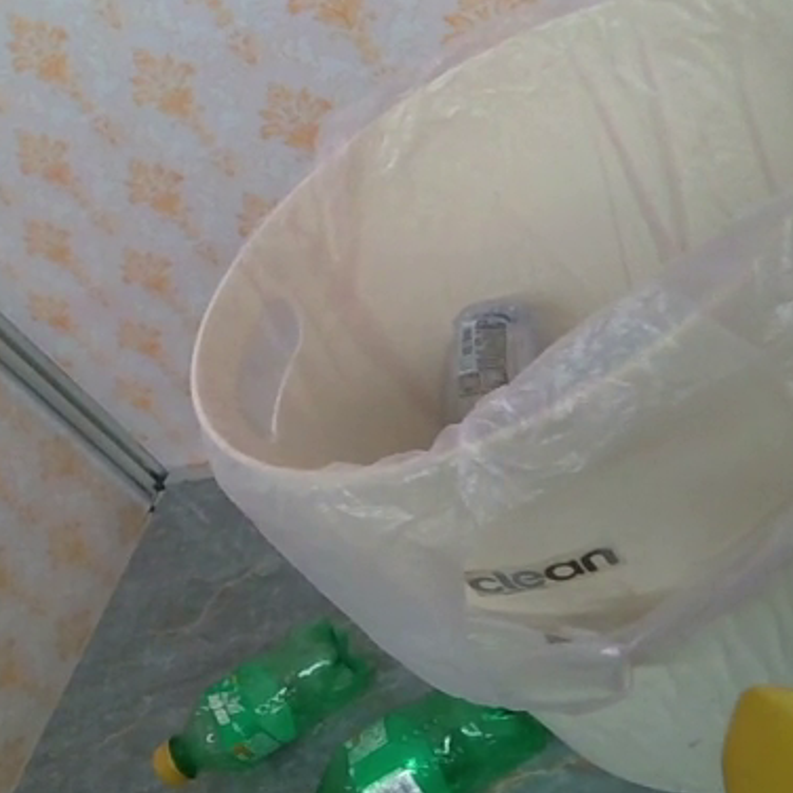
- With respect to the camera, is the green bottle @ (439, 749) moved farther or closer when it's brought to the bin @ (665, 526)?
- closer
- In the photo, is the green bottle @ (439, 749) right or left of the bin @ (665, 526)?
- left
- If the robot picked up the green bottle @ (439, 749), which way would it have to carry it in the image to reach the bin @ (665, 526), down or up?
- up
